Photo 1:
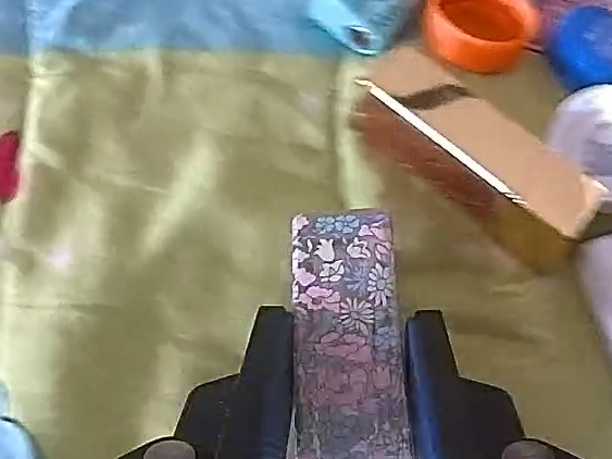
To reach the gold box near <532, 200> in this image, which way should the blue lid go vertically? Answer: down
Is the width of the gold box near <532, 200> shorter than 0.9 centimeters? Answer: no
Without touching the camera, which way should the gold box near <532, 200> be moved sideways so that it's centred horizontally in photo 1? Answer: left
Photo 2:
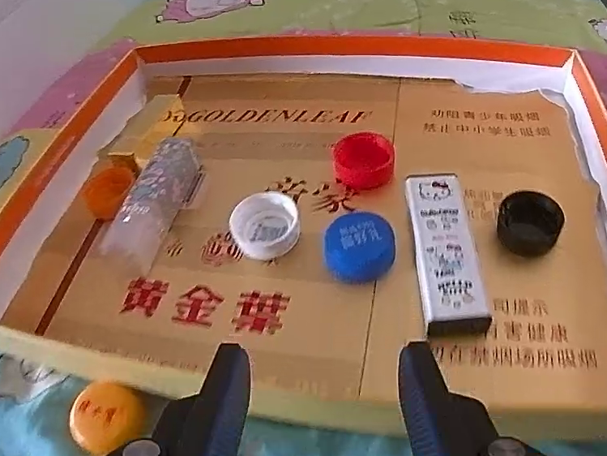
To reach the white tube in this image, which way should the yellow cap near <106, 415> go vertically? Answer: up
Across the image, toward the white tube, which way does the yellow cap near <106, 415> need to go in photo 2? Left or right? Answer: right
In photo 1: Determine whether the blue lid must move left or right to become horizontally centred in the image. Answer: left
